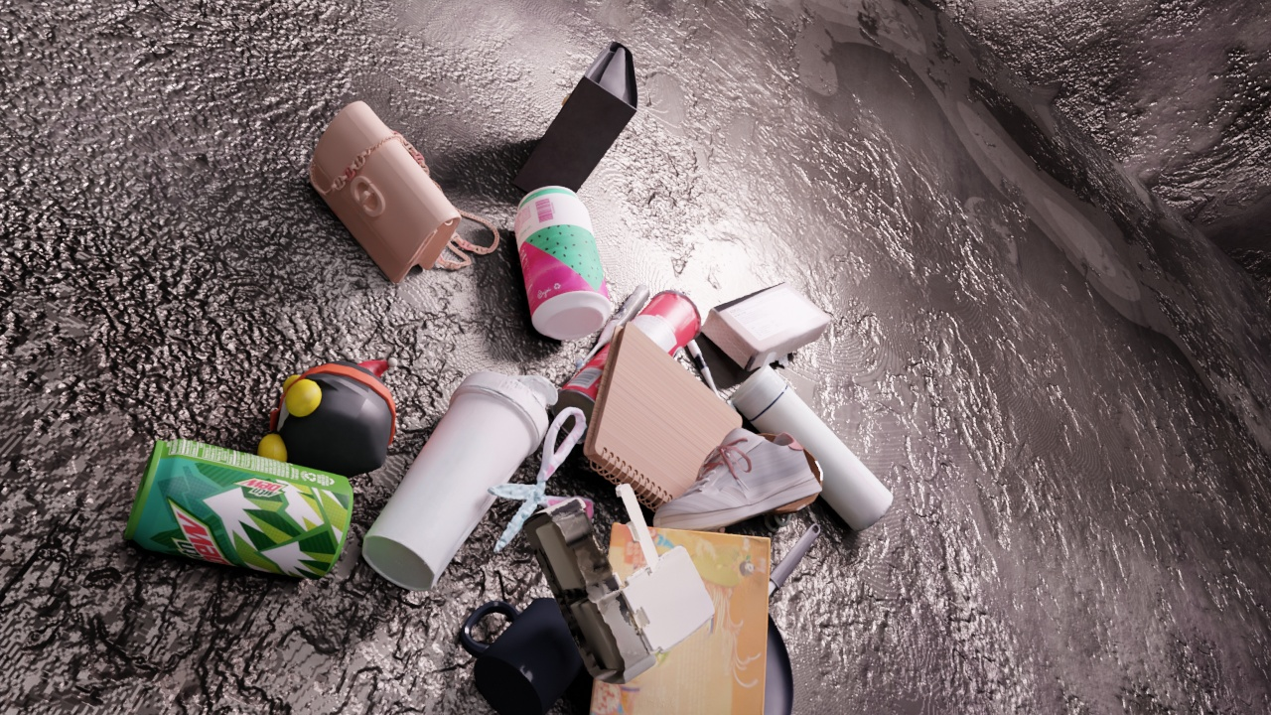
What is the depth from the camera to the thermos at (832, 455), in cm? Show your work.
Edges: (746, 378), (880, 518)
Physical size parallel to the image plane ≈ 24.0 cm
Apparent size = √((880 − 746)² + (518 − 378)²) = 194 px
Focal length ≈ 910 px
Depth = focal length × physical size ÷ apparent size = 910 × 24.0 ÷ 194 = 112.6 cm
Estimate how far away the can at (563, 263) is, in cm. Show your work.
Edges: (539, 188), (578, 339)
Physical size parallel to the image plane ≈ 17.7 cm
Apparent size = √((578 − 539)² + (339 − 188)²) = 156 px
Depth = focal length × physical size ÷ apparent size = 910 × 17.7 ÷ 156 = 103.2 cm
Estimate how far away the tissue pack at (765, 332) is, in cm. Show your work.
Edges: (716, 346), (821, 308)
Physical size parallel to the image plane ≈ 14.9 cm
Apparent size = √((821 − 716)² + (346 − 308)²) = 112 px
Depth = focal length × physical size ÷ apparent size = 910 × 14.9 ÷ 112 = 121.1 cm
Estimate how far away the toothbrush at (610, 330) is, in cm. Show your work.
Edges: (648, 287), (577, 367)
Physical size parallel to the image plane ≈ 12.5 cm
Apparent size = √((648 − 577)² + (367 − 287)²) = 107 px
Depth = focal length × physical size ÷ apparent size = 910 × 12.5 ÷ 107 = 106.3 cm
